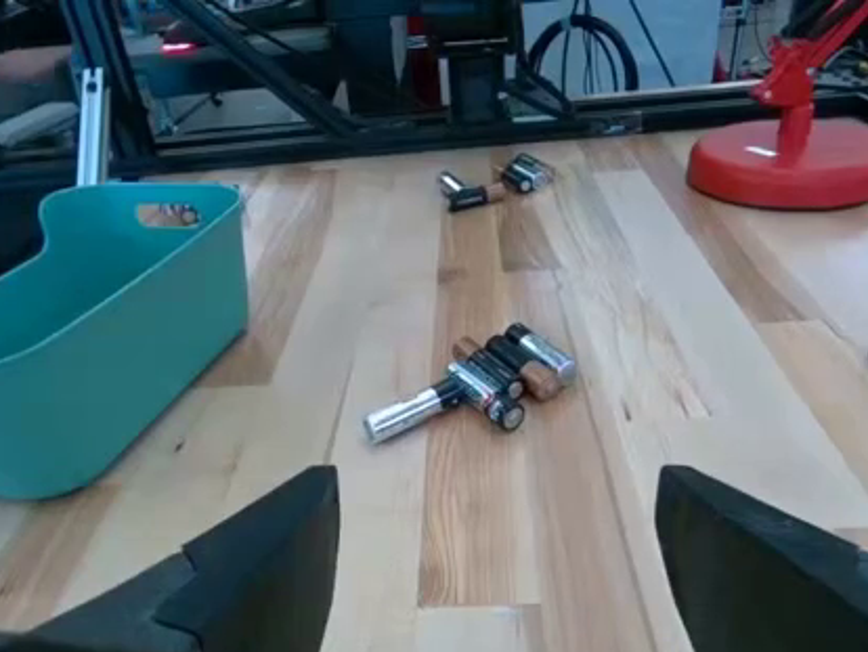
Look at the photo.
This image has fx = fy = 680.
How far left/right must the TCP travel to sit in line with the blue bin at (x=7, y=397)? (in cm) No need to be exact. Leave out the unit. Positive means left.
Answer:
18
How deep is the blue bin relative to the fingertips, in the gripper's pointing direction? (in cm) No need to be exact. Leave out the unit.
Answer:
15
